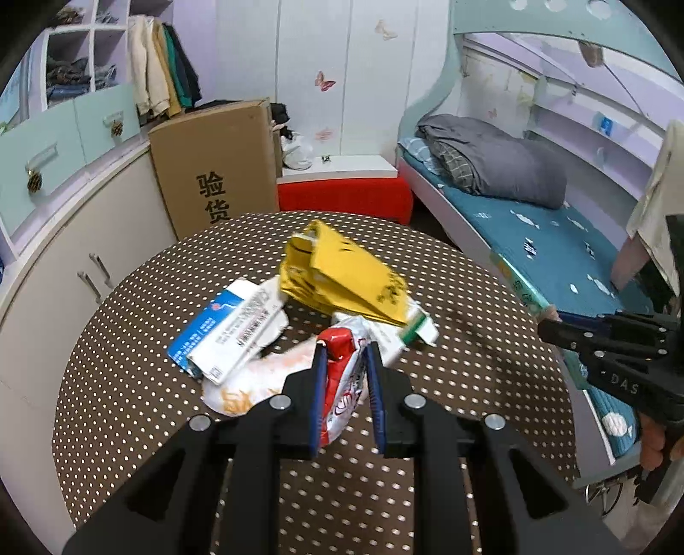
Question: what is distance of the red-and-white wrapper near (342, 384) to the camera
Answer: 103 mm

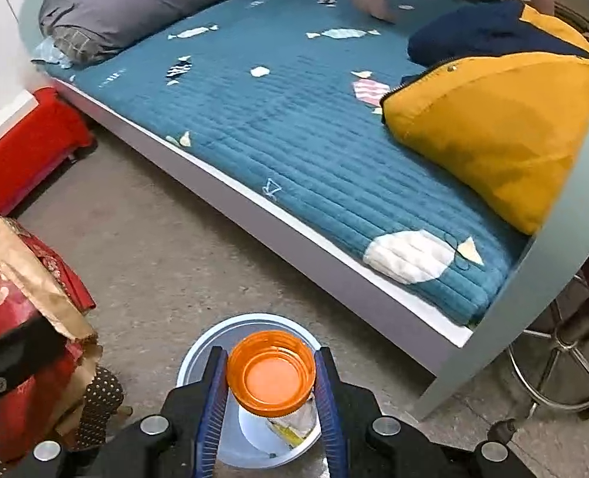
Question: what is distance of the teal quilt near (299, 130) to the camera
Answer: 559 mm

